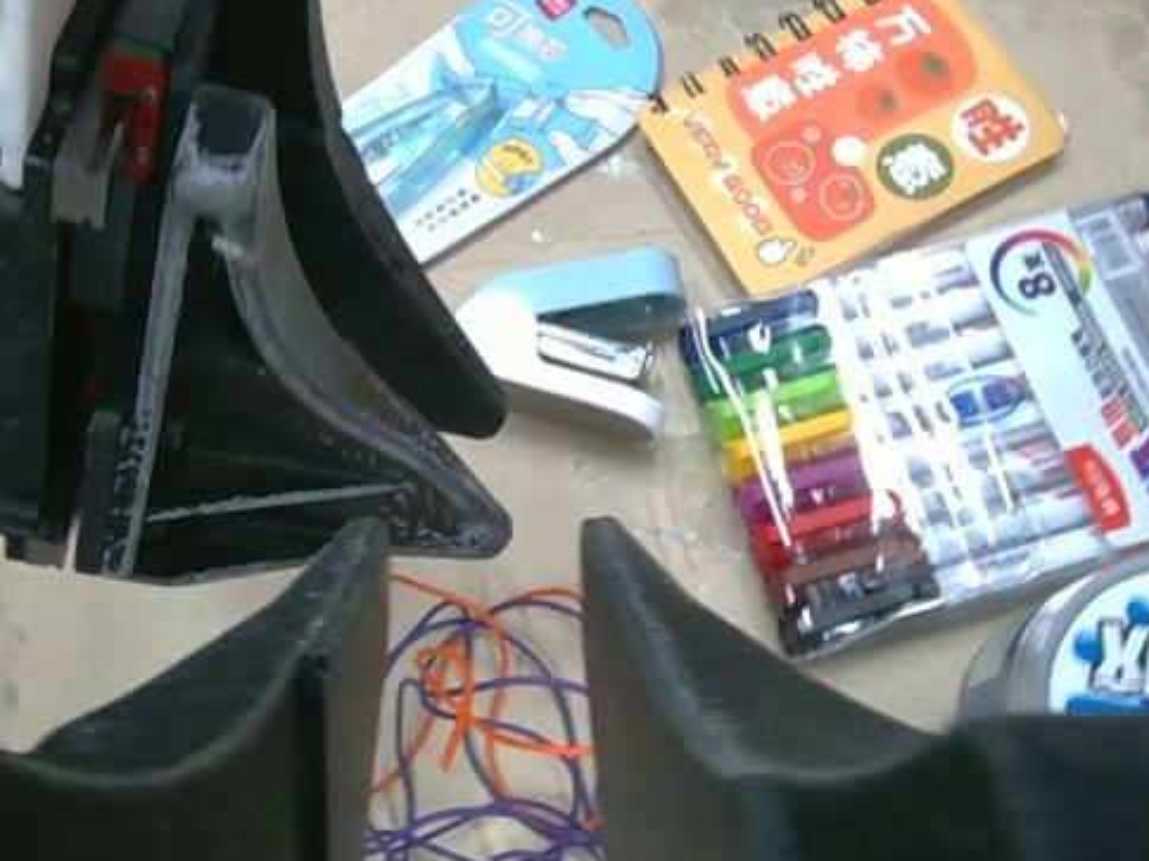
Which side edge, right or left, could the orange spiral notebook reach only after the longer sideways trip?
left
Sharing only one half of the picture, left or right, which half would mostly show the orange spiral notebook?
right
